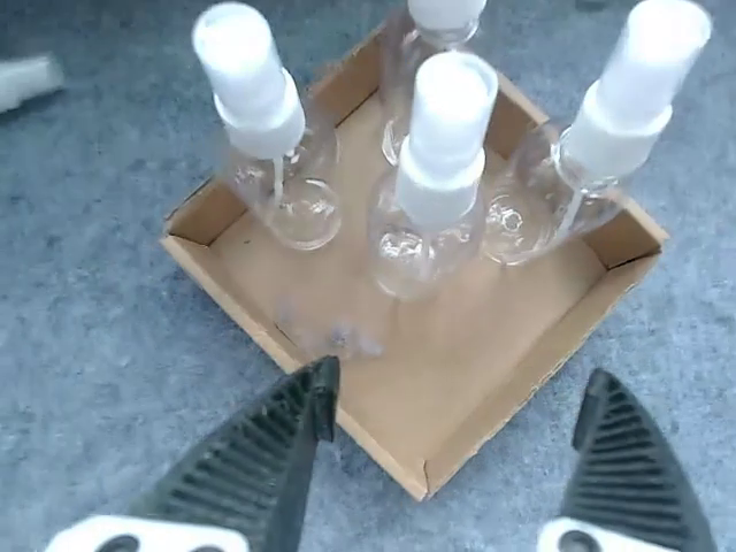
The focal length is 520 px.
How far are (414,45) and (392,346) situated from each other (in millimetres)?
135

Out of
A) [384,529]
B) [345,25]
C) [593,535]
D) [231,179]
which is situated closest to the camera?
[593,535]

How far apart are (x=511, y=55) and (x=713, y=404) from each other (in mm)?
201

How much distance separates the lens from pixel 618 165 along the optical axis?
14.8 centimetres

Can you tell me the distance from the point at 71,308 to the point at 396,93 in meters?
0.182

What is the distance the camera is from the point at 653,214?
0.865 ft

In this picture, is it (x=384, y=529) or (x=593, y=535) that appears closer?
(x=593, y=535)

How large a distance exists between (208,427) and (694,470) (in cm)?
23.1

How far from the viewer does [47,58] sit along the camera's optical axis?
24.8 centimetres

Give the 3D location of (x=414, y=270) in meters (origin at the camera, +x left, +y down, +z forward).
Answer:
(-0.011, -0.002, 0.176)

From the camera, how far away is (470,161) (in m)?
0.123

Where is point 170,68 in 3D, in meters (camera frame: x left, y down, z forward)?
(0.107, -0.106, 0.265)

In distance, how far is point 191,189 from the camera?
0.845 feet

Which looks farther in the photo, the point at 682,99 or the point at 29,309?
the point at 682,99

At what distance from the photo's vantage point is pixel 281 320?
0.248 metres

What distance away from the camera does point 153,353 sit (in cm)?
24.7

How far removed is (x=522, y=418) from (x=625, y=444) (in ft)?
0.524

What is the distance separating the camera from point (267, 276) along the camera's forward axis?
25.1 cm

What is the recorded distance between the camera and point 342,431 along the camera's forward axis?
245 millimetres

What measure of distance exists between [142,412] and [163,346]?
31mm

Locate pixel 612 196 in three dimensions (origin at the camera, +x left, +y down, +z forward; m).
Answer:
(-0.073, -0.026, 0.164)

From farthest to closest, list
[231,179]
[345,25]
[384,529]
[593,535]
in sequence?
[345,25] > [384,529] > [231,179] > [593,535]

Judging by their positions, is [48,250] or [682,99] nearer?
[48,250]
